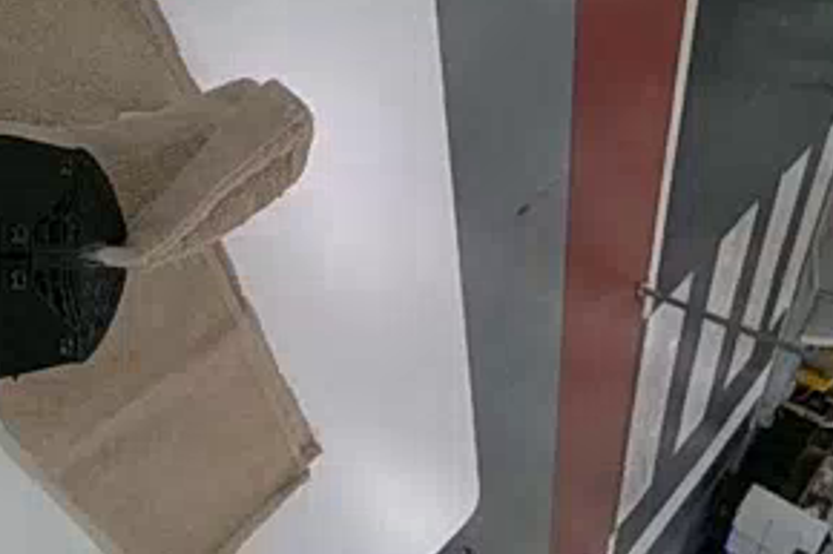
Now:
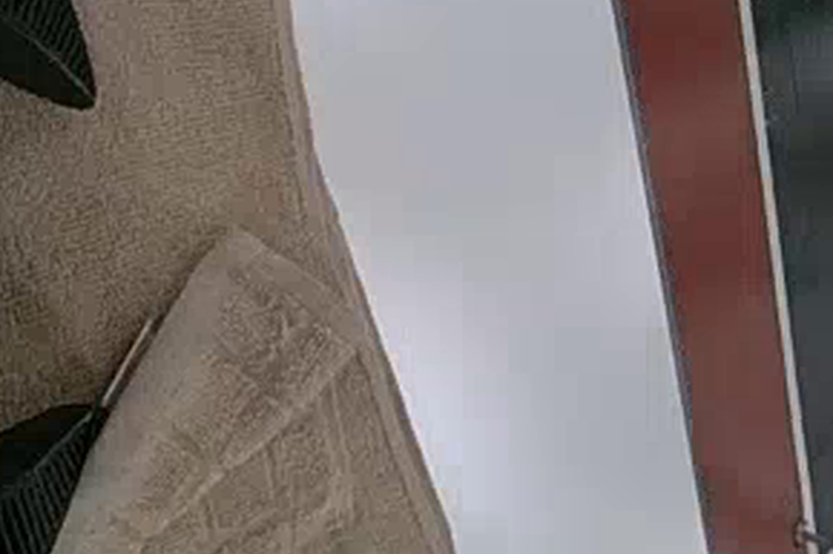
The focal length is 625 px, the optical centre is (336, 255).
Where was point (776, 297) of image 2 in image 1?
[676, 87]
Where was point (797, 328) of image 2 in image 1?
[687, 118]
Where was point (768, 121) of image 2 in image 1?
out of view
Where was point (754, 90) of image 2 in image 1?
out of view
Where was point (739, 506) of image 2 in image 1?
[595, 267]
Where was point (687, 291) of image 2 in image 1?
[591, 77]
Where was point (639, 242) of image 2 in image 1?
[422, 68]
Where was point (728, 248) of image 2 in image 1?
[640, 36]
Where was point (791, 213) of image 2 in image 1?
[712, 4]
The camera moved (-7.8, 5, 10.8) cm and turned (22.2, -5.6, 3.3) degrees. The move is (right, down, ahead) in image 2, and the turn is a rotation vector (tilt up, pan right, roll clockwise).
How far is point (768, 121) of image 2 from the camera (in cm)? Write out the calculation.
Same point in image 1: out of view, so can't triangulate
Depth ~ 250.0 cm
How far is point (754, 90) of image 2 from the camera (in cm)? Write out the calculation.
Same point in image 1: out of view, so can't triangulate
Depth ~ 241.5 cm
